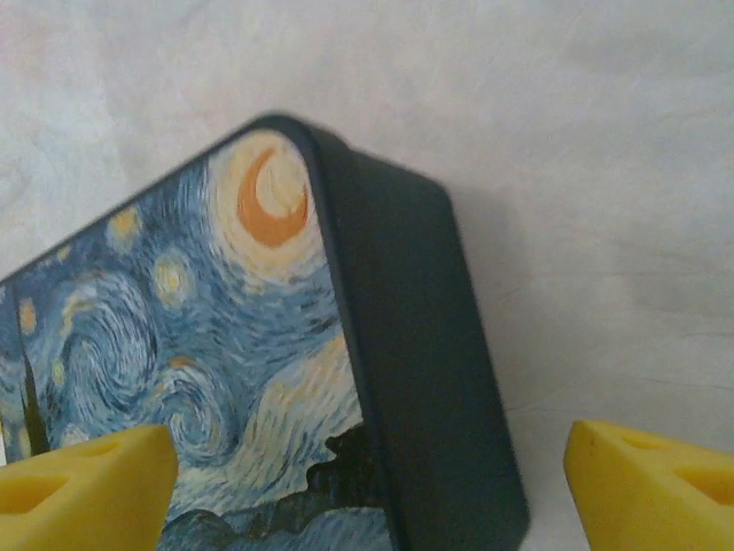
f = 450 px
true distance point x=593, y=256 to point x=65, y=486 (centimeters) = 13
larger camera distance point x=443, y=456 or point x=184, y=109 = point x=184, y=109
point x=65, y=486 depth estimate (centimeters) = 7
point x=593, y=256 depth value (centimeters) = 13
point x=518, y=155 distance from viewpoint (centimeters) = 14
